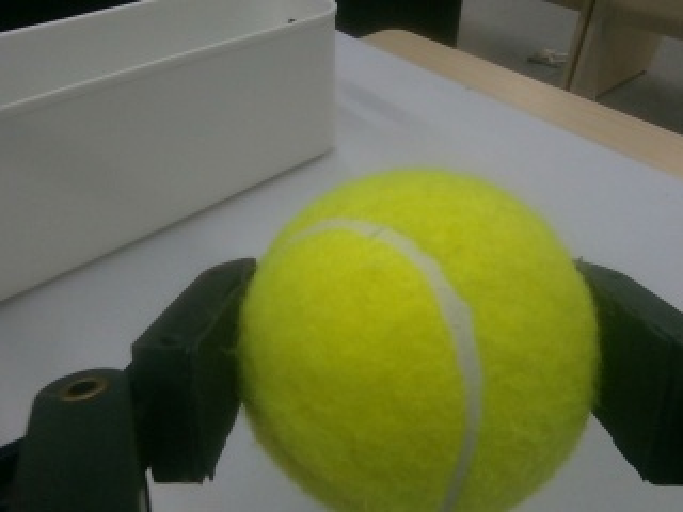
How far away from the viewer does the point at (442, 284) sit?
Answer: 6.6 centimeters
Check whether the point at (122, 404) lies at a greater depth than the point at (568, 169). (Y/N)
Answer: N
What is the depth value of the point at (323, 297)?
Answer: 6.9 centimeters
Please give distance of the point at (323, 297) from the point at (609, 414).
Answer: 5.5 centimeters
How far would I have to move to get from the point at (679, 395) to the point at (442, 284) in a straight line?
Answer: 3.8 centimeters
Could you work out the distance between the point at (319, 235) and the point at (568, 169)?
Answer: 28.3 centimeters
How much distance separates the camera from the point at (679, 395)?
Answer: 6.4 centimeters
